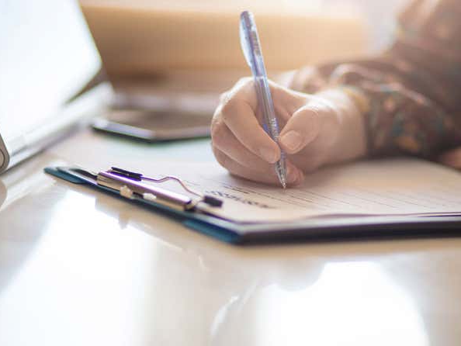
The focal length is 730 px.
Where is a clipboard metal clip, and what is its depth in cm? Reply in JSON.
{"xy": [154, 192], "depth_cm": 47.5}
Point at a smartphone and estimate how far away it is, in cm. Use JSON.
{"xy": [154, 125], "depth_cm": 79.2}
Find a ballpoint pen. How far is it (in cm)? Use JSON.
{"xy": [261, 85], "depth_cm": 52.5}
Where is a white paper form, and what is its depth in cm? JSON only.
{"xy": [365, 192], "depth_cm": 51.8}
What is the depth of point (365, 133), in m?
0.670
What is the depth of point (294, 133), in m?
0.511
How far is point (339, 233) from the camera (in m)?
0.441
